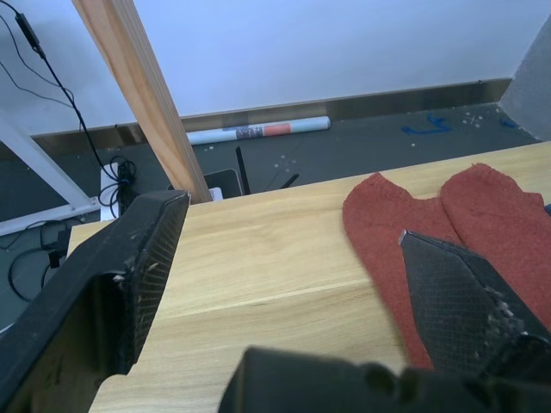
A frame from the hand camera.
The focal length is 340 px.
the red socks at (405, 215) camera distance - 29.0 centimetres
sensor-to-spot at (257, 303) distance - 27.3 centimetres
farther from lens, the spot at (294, 401) or the spot at (530, 255) - the spot at (530, 255)
depth to the spot at (287, 325) - 26.0 centimetres
the spot at (504, 281) distance to camera - 7.1 centimetres
